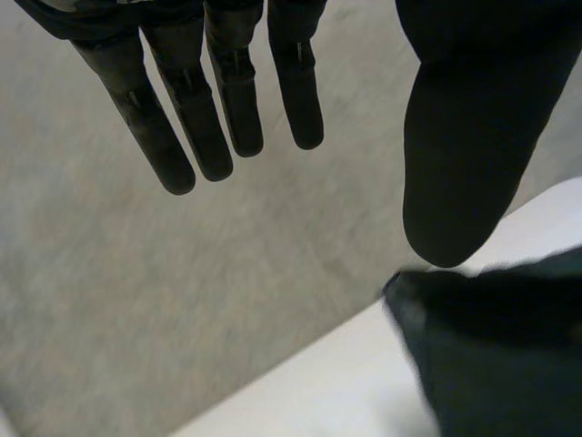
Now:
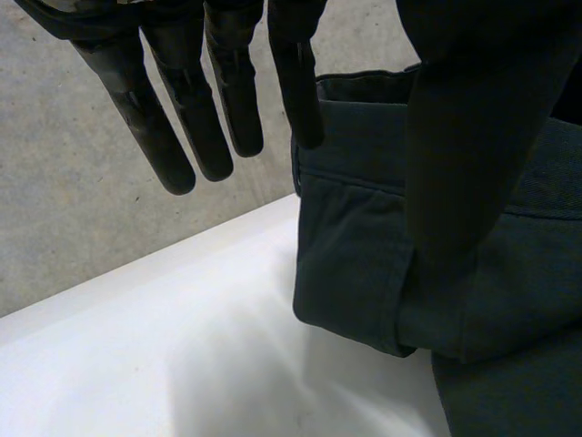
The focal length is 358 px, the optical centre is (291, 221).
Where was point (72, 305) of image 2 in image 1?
out of view
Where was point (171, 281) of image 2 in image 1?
[276, 425]
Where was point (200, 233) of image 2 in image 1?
[289, 359]
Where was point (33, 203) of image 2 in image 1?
[140, 353]
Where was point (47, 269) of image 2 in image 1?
[154, 415]
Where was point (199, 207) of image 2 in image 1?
[285, 333]
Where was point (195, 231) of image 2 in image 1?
[284, 358]
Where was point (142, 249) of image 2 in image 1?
[237, 383]
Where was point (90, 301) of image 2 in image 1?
out of view
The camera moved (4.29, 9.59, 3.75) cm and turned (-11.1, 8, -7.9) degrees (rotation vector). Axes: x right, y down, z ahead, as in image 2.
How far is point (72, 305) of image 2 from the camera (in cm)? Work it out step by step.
Same point in image 1: out of view, so can't triangulate
Estimated depth ≈ 53.7 cm
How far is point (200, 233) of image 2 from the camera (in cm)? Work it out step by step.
Same point in image 1: (289, 359)
Lens distortion: small
Without the rotation = (289, 359) rotated by (11.1, -8, 7.9) degrees = (226, 281)
Shift in y = 281 - 233 = 48 px
Pixels from centre = 281 - 221 = 60 px
Depth = (focal length · move down - pixels from centre · move ahead) / shift = (358 · 9.59 - 60 · 3.75) / 48 = (3433.22 - 225) / 48 = 3208.22 / 48 = 66.8 cm
